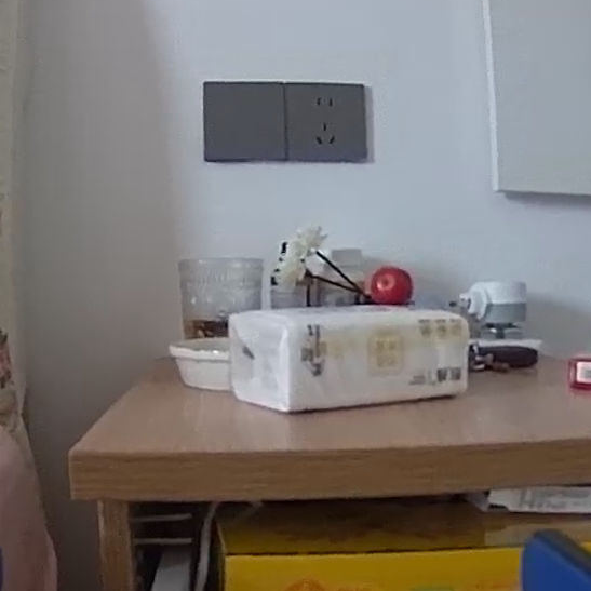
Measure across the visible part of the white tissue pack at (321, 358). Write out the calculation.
Physical size ≈ 15.5 cm
Edge pixels: (231, 362), (467, 354)
Apparent size = √((467 - 231)² + (362 - 354)²) = 236 px
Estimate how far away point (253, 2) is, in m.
0.80
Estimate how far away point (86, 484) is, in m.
0.38
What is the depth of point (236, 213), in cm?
81.8
